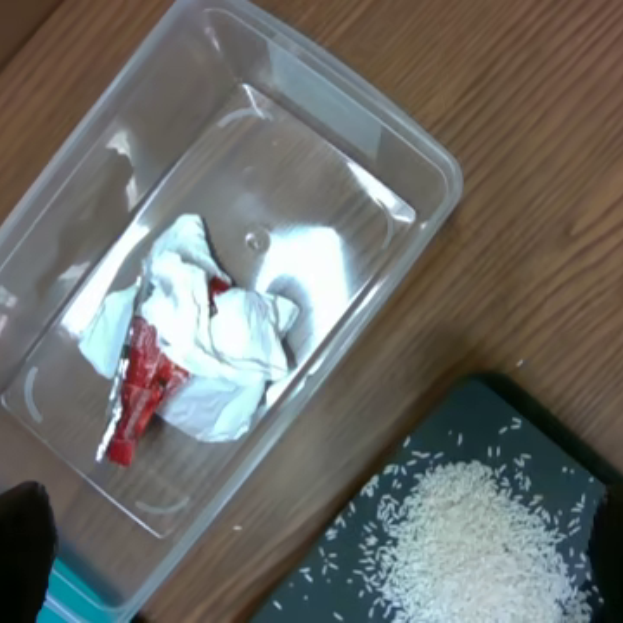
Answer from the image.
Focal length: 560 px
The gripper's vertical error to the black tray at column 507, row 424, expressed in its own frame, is 15.2 centimetres down.
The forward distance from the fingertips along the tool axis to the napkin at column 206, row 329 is 24.6 centimetres.
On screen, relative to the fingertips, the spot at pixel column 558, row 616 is lower.
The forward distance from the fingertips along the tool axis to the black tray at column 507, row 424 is 23.5 centimetres.
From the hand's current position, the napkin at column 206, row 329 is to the left.
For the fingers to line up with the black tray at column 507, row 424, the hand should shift 12.3 centimetres right.
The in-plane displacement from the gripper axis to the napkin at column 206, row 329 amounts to 7.3 centimetres left and 8.8 centimetres down.
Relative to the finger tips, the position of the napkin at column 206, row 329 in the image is higher.
